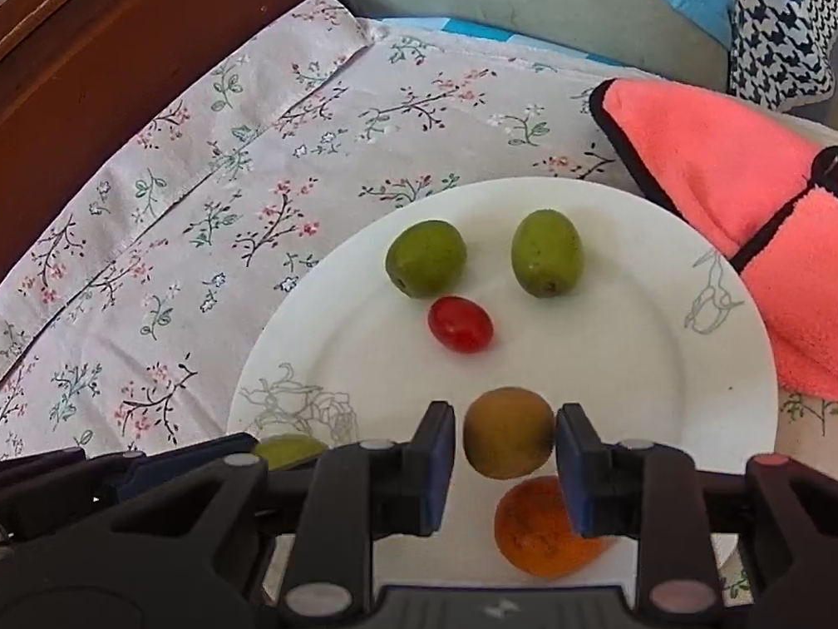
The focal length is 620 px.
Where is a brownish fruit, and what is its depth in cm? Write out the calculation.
Position in the image: (509, 433)
Edge pixels: (508, 387), (508, 479)
Apparent span = 479 - 387 = 92 px
Real span ≈ 2.1 cm
Depth = focal length × real span / apparent span = 620 × 2.1 / 92 = 14.2 cm
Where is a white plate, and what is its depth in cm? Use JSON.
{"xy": [625, 354], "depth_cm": 22.2}
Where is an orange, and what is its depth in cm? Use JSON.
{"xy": [542, 532], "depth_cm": 16.8}
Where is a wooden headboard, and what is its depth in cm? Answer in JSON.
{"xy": [60, 46], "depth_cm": 31.0}
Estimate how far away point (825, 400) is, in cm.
19.6
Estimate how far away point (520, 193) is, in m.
0.27
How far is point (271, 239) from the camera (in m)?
0.32
